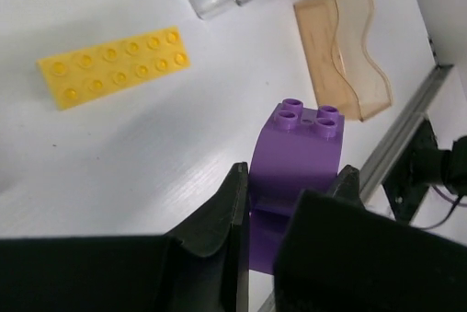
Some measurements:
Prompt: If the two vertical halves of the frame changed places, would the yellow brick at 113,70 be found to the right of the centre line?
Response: yes

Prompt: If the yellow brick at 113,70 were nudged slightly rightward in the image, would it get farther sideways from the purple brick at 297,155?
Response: no

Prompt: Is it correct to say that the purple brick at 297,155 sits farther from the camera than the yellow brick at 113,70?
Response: no

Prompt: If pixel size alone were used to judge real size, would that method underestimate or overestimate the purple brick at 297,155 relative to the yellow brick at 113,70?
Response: overestimate

